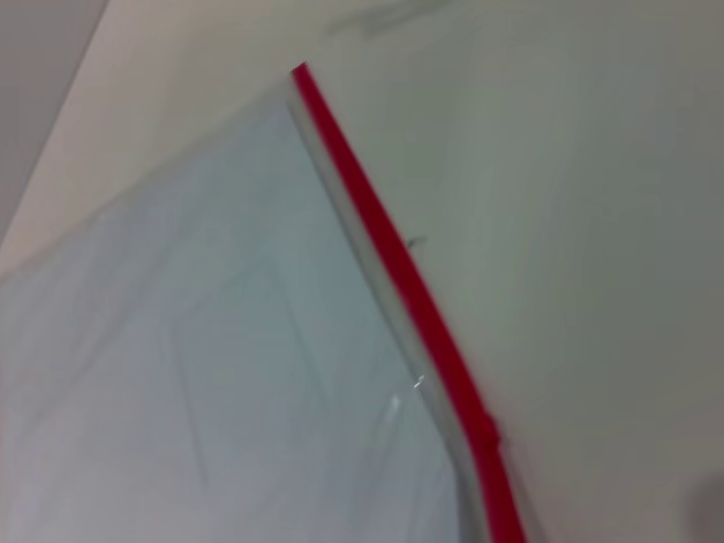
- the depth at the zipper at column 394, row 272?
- 28.4cm
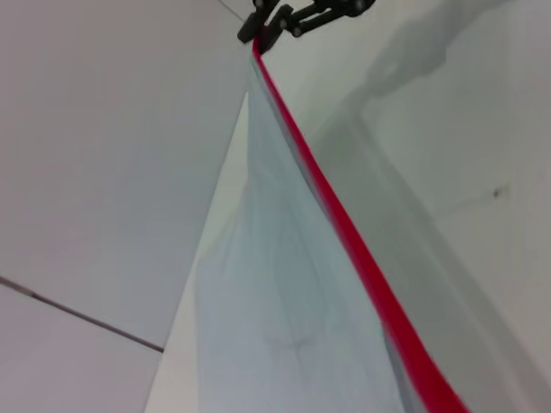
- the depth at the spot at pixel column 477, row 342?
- 23.1cm
